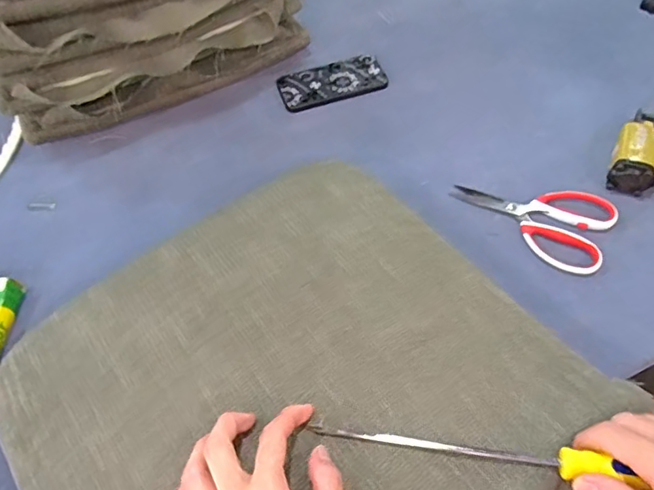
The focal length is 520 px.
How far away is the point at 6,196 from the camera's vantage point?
72.6 cm

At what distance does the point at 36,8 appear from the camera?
625 mm

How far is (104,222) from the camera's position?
0.676 metres

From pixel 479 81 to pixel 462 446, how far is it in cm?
57.5

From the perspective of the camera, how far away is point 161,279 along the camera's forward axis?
527mm

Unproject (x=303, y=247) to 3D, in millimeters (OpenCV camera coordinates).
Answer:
(-24, 3, 533)

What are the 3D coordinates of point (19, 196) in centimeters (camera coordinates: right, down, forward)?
(-41.7, -6.5, 72.3)

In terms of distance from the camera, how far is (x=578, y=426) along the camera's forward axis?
41.0 centimetres

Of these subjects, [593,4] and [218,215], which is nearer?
[218,215]

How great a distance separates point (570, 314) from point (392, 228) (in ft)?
0.700

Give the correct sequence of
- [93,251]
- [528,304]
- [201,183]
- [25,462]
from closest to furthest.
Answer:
[25,462] < [528,304] < [93,251] < [201,183]

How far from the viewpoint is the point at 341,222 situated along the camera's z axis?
21.86 inches

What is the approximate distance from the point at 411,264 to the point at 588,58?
542 mm

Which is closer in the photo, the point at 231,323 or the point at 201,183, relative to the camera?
the point at 231,323

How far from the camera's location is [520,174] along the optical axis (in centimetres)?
65.6

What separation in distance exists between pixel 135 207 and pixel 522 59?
626 mm

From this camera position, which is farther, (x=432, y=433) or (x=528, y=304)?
(x=528, y=304)

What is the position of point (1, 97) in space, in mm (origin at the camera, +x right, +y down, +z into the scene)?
(-422, -192, 693)

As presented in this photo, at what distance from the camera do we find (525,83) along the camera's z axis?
77.8 centimetres

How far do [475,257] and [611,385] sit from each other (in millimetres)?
208

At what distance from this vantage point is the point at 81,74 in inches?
27.97

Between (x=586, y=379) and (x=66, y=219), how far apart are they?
0.629 meters

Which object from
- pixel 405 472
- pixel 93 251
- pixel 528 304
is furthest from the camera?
pixel 93 251
